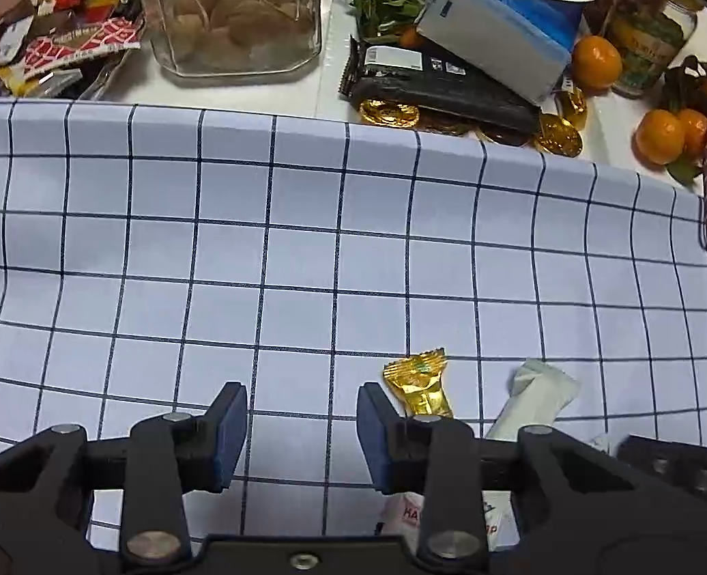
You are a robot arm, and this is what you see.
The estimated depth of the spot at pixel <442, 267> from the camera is 28.6cm.
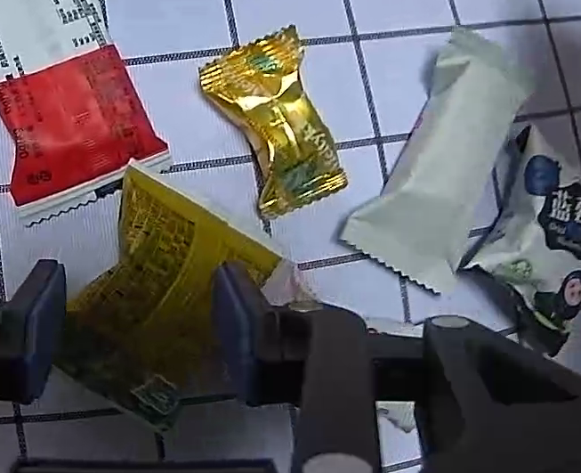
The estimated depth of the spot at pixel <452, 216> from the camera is 19.3cm.
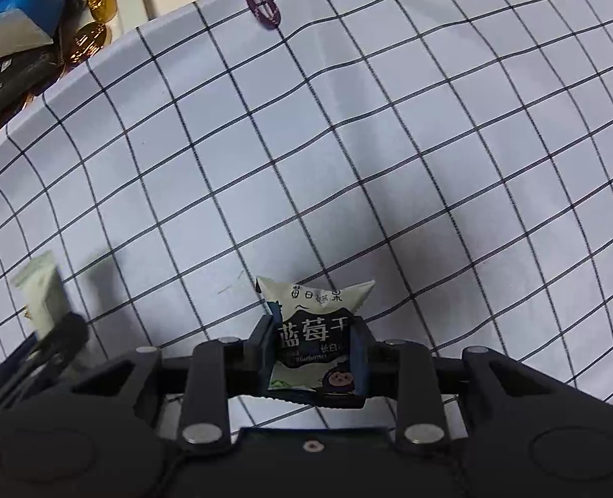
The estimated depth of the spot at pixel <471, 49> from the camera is 19.6cm.
